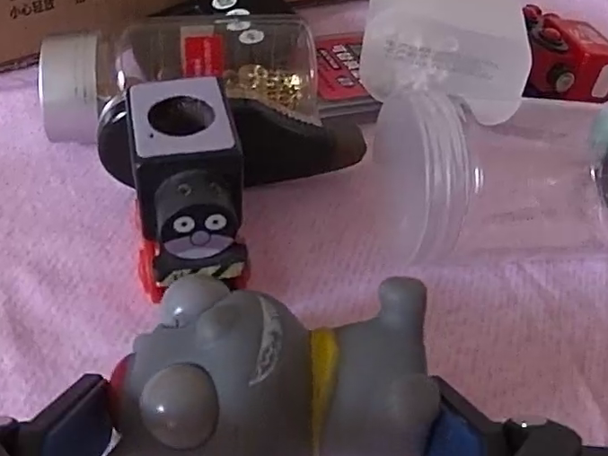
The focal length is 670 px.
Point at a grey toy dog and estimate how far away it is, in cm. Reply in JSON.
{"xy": [228, 398], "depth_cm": 12.1}
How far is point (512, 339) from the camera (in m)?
0.19
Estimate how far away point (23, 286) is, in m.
0.19
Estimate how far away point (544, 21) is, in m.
0.29
